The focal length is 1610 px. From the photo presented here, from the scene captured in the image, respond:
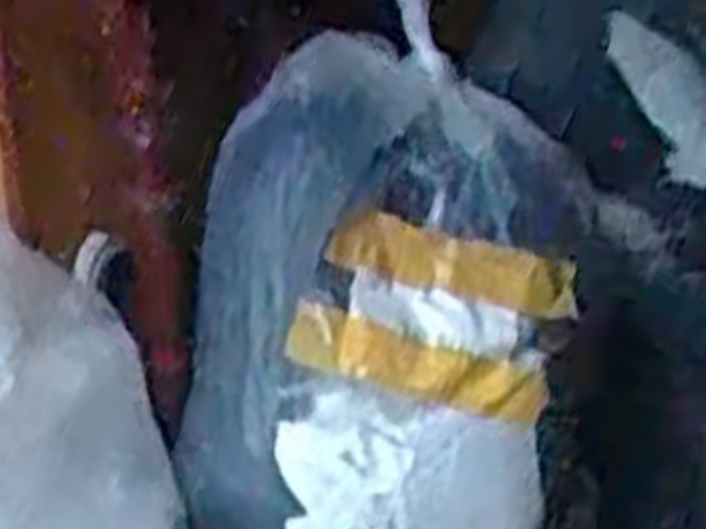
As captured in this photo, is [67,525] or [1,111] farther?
[1,111]

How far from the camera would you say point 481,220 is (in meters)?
1.802

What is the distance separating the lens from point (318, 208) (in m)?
1.718

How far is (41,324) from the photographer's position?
1.700 m

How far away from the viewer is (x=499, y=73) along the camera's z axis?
2.270 meters

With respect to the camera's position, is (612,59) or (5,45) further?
(612,59)

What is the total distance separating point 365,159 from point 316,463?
341mm

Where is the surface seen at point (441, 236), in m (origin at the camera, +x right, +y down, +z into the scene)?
(0.096, -0.031, 1.752)

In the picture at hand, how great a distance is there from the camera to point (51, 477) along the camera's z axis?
1651mm

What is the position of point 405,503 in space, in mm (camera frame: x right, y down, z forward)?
(58, 265, 1769)

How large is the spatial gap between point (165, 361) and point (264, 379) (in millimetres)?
114

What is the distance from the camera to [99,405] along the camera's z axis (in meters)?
1.718

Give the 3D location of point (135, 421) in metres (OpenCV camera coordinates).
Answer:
(-0.236, 0.171, 1.745)

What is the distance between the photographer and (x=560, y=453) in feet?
5.833

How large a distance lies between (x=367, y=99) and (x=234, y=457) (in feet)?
1.433

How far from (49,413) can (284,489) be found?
0.872 feet

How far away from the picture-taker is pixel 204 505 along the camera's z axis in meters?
1.775

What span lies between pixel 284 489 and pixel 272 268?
241 mm

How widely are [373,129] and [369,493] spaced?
40.2 centimetres

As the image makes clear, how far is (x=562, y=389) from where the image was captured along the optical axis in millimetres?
1747

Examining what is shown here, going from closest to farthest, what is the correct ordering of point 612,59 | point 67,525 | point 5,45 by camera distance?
point 67,525 → point 5,45 → point 612,59

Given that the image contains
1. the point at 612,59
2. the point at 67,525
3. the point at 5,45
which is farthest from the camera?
the point at 612,59
